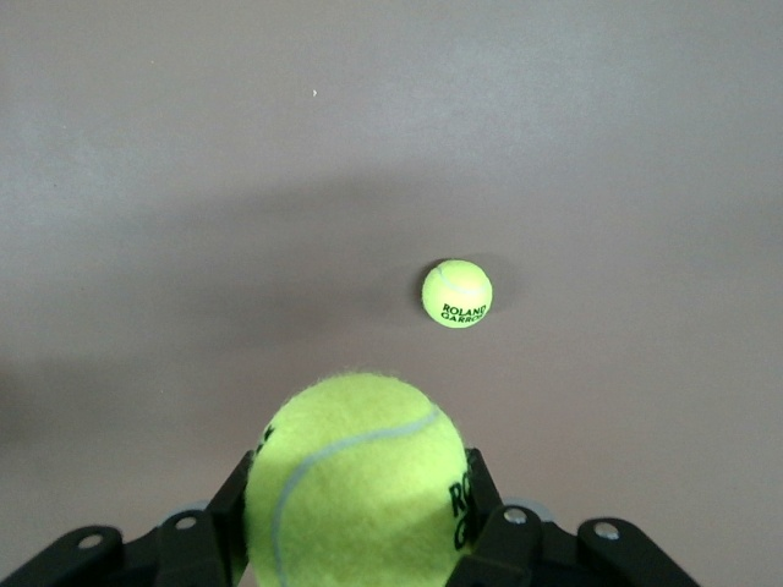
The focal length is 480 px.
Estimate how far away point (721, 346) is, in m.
0.514
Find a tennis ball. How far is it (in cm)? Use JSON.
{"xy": [357, 492], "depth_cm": 11.7}
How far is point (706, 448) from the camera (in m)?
0.552
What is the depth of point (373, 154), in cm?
45.9
